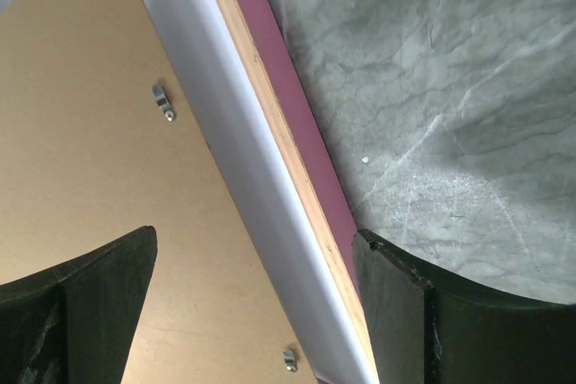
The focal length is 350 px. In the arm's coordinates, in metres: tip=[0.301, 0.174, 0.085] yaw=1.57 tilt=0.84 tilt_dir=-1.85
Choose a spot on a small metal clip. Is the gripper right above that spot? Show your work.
Small metal clip: at (166, 107)
Where the gripper would land: (357, 167)
Offset right in the picture ≈ -0.104 m
Offset up in the picture ≈ 0.018 m
Picture right, in the arm's axes = (cos(yaw), sin(yaw)) = (cos(1.57), sin(1.57)) = (0.001, 1.000)
Picture up, in the arm's axes = (-sin(yaw), cos(yaw)) = (-1.000, 0.001)
Move = offset right × picture right + offset up × picture up = -0.104 × (0.001, 1.000) + 0.018 × (-1.000, 0.001) = (-0.018, -0.104) m
Goal = tip + move = (0.301, 0.174) + (-0.018, -0.104) = (0.283, 0.070) m
Length of the move = √((-0.018)² + (-0.104)²) = 0.106 m
Lined up (within 0.02 m)? 0.106 ≥ 0.02, so no
